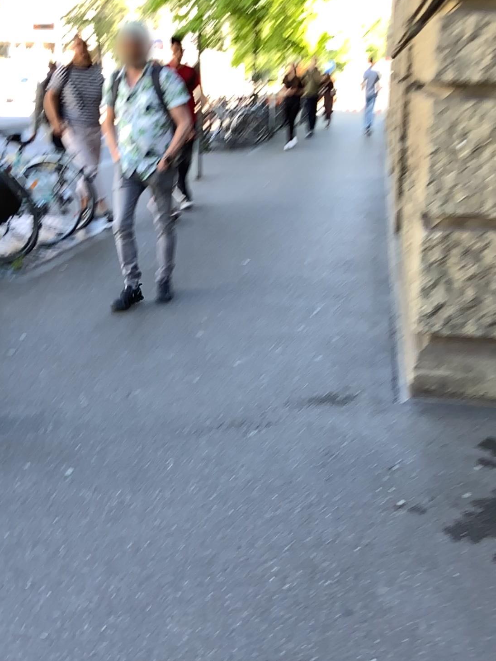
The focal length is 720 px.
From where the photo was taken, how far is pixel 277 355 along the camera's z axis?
3573 millimetres

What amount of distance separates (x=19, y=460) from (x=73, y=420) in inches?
13.2

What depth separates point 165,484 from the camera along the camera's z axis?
2493 mm

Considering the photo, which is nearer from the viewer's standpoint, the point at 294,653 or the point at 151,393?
the point at 294,653

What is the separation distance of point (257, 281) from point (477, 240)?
2.11 m

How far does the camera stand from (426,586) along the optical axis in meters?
2.02

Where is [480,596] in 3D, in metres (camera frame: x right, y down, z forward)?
(0.63, 0.72, 1.99)

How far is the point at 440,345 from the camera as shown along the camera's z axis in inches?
123

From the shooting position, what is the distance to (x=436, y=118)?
2763 millimetres

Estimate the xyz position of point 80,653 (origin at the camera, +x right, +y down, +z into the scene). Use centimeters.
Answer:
(-41, 79, 180)

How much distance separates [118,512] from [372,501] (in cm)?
83

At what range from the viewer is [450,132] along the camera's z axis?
2.78 metres

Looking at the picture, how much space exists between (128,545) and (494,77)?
211 cm

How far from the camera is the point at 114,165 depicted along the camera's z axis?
423cm

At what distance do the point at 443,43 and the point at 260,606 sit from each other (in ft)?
6.77

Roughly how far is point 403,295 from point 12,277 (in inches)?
117

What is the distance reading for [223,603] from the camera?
1961 mm

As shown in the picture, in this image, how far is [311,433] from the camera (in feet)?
9.26

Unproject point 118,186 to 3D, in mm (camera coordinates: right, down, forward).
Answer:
(-772, -857, 4259)
